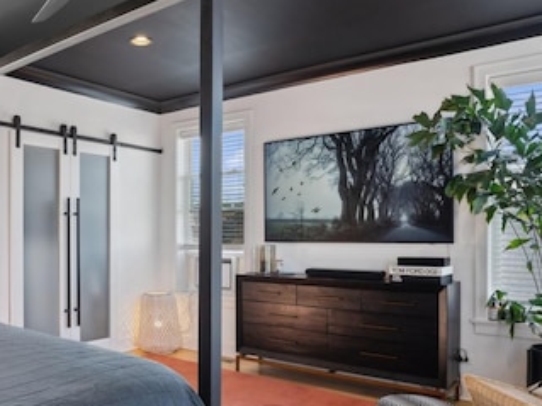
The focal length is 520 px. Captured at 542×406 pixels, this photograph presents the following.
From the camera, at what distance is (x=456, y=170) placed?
414cm

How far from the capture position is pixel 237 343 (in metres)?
4.53

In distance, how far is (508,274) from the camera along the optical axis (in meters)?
4.00

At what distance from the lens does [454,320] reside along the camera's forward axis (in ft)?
13.0

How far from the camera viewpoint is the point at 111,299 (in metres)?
4.97

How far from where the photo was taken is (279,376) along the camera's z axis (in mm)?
4486

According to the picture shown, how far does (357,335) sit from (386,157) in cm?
144

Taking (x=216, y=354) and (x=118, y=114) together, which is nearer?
(x=216, y=354)

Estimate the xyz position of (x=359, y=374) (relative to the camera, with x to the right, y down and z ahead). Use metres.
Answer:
(0.63, 1.28, 3.95)

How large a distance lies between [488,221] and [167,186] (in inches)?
127

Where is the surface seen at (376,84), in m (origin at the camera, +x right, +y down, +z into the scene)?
(0.82, -0.95, 4.52)

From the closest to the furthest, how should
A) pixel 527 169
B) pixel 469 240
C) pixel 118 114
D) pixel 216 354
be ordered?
pixel 216 354 < pixel 527 169 < pixel 469 240 < pixel 118 114

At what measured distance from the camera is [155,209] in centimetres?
562

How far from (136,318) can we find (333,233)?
7.35 ft

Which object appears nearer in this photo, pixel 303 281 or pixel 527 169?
pixel 527 169

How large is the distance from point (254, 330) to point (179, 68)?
236 cm

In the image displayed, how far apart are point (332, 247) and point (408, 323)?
104cm

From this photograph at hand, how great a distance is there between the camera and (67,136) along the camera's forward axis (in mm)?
4606

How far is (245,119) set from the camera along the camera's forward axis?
5145mm

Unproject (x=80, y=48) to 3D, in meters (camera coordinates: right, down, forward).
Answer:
(-1.50, -1.21, 3.99)

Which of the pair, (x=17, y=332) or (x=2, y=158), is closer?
(x=17, y=332)

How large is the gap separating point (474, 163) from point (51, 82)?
11.4 feet

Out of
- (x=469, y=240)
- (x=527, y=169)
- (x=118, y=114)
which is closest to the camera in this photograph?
(x=527, y=169)
